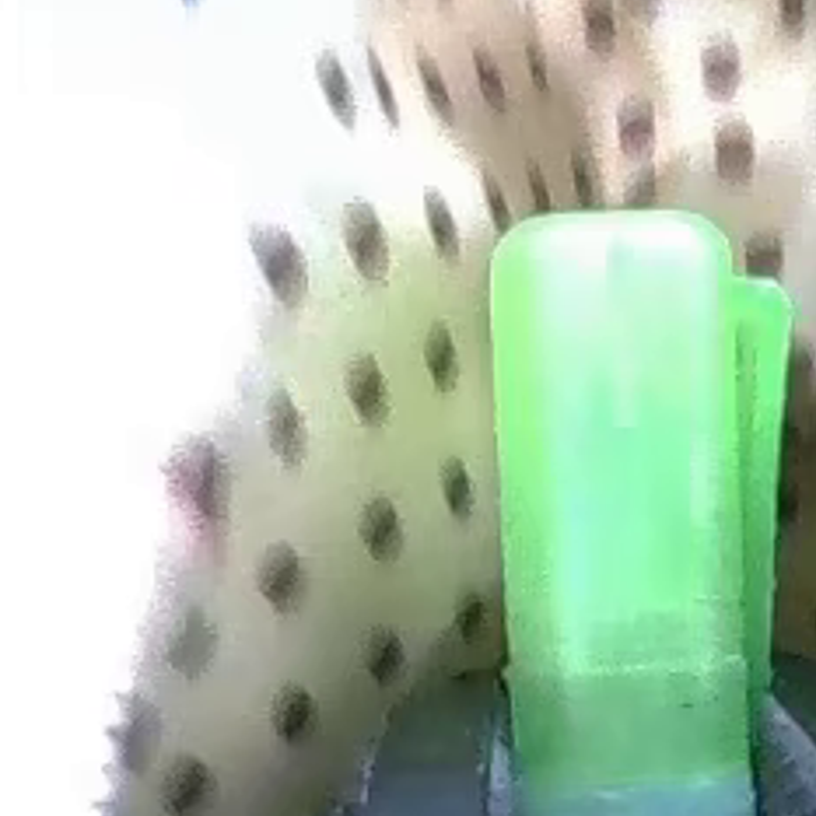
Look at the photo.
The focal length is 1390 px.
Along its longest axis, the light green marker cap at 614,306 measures 3.5 cm.
